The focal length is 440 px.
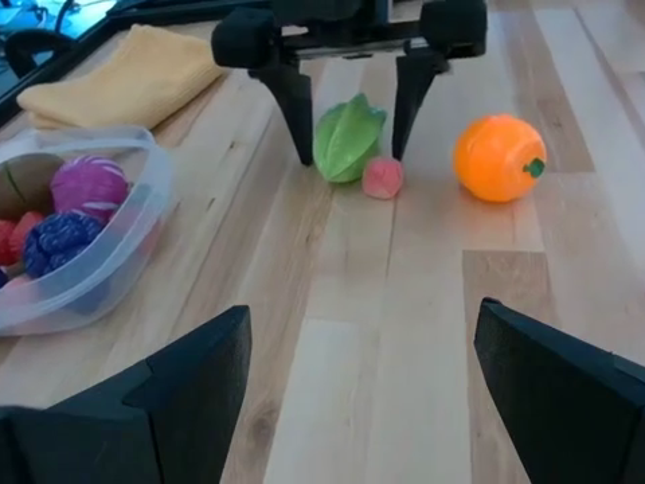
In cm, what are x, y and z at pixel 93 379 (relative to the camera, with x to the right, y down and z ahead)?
(-13.0, 7.8, 24.3)

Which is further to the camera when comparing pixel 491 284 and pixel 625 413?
pixel 491 284

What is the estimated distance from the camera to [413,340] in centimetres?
23.3

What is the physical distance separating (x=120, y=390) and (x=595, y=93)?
1.414 feet

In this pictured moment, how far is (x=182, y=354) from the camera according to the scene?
0.077 metres

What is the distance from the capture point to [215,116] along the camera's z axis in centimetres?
43.9

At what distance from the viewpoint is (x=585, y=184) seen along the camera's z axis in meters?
0.296

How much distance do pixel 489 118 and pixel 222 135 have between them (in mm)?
242

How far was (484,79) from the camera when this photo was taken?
0.413 meters

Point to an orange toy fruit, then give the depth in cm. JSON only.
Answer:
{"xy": [497, 159], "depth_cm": 26.6}

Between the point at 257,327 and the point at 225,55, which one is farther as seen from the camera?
the point at 225,55

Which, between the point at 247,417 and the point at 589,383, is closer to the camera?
the point at 589,383

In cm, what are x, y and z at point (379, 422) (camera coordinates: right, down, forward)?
(2.7, 8.6, 20.5)

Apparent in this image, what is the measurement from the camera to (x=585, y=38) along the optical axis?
444mm

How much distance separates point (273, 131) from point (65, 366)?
0.255 m

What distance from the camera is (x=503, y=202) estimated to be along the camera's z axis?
29.5 centimetres

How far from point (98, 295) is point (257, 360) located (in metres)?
0.104

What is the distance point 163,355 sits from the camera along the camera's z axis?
7.6 cm
